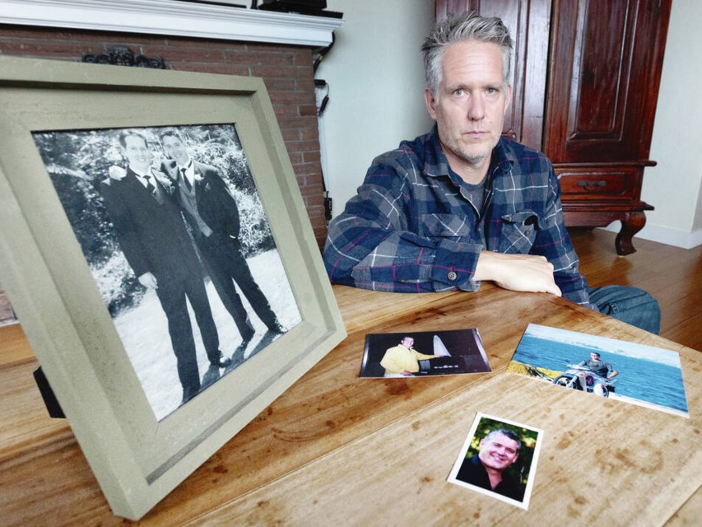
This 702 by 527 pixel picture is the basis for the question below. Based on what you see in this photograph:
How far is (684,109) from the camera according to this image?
257 cm

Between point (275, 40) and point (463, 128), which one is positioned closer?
point (463, 128)

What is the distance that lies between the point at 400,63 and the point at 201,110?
108 inches

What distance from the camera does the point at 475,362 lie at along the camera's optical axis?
0.54 metres

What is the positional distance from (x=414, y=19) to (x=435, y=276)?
103 inches

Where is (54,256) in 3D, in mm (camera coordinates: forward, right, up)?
(309, -228, 5)

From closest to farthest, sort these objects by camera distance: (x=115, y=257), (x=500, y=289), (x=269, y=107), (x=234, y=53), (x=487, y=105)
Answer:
(x=115, y=257) → (x=269, y=107) → (x=500, y=289) → (x=487, y=105) → (x=234, y=53)

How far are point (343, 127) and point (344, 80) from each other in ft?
1.00

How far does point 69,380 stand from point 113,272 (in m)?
0.09

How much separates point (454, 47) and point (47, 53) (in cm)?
189

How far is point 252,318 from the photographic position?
484 mm

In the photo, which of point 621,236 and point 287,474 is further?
point 621,236

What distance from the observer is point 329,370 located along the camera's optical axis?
540 mm

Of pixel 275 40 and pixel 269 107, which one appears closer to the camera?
pixel 269 107

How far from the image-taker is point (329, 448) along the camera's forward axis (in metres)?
0.42

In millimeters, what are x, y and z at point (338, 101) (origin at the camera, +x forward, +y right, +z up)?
(2837, -87, 1119)

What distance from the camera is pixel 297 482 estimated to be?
38 cm

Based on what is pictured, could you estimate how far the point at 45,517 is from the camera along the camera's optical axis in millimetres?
346

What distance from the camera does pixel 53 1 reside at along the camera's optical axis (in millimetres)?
1745

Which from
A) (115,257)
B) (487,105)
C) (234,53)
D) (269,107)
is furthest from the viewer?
(234,53)

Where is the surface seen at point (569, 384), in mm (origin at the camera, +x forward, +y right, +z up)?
(497, 260, -144)

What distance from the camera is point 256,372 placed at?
47 cm

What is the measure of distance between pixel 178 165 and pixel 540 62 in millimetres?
2310
